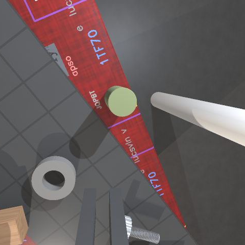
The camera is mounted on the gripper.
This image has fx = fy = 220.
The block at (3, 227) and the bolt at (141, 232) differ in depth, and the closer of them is the block.
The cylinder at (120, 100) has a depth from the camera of twenty-seven centimetres.
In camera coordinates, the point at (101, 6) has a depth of one hundred fifteen centimetres.
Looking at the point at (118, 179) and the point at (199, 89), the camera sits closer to the point at (118, 179).
